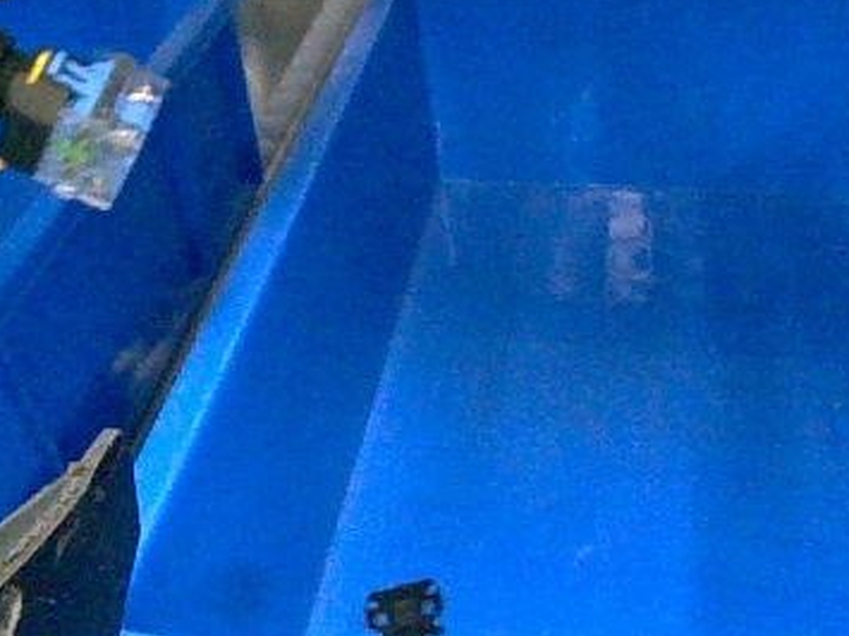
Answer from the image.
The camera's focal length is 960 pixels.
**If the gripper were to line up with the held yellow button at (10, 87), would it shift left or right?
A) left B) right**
A)

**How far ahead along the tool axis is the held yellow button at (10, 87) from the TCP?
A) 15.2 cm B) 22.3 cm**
A)

